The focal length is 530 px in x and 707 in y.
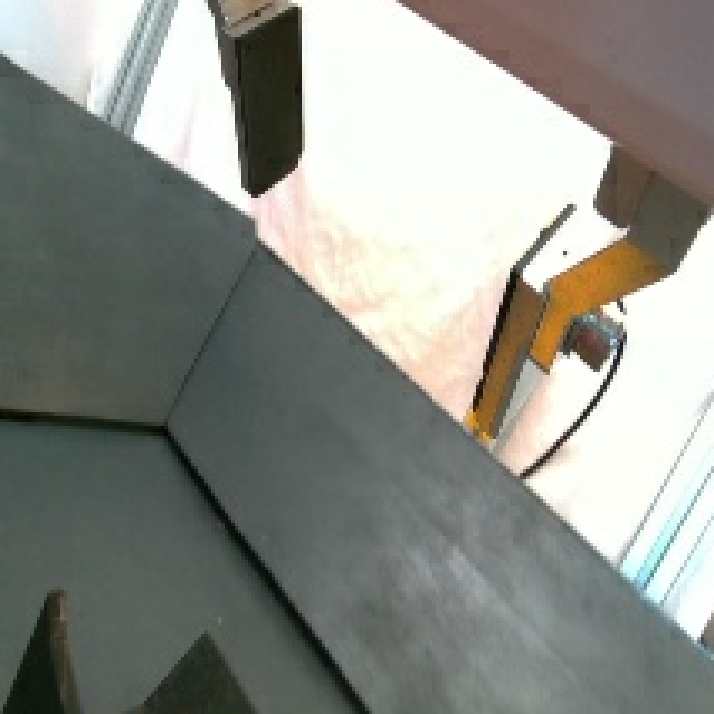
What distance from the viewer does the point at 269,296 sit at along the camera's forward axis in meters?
0.581

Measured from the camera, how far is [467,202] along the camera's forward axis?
60.2 centimetres

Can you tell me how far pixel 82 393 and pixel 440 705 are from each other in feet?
1.066

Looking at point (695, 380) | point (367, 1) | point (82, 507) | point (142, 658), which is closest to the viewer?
point (142, 658)

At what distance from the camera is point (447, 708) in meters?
0.356

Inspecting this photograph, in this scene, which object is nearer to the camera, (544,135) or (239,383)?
(239,383)

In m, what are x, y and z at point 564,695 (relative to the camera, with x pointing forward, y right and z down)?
(0.363, 0.145, 0.177)

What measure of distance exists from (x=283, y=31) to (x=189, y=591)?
0.297 metres

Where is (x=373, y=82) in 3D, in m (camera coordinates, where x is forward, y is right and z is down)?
(0.677, 0.021, -0.263)

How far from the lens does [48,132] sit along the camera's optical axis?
16.39 inches

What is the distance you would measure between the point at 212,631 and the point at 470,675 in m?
0.181

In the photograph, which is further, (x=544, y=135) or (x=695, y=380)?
(x=544, y=135)

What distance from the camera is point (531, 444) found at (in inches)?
22.09

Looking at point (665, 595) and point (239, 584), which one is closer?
point (239, 584)

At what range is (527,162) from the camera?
1.911ft

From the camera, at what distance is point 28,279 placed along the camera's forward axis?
0.385 metres

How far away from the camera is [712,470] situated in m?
0.444

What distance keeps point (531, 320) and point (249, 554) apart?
1.206ft

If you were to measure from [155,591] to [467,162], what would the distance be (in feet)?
1.537

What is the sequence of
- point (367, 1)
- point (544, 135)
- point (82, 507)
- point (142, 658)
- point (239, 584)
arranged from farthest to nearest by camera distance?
point (367, 1) > point (544, 135) > point (239, 584) > point (82, 507) > point (142, 658)

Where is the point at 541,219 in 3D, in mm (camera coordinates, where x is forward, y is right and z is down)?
(569, 196, -110)

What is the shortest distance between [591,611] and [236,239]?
45.0 cm

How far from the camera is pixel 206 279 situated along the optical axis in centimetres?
55.2
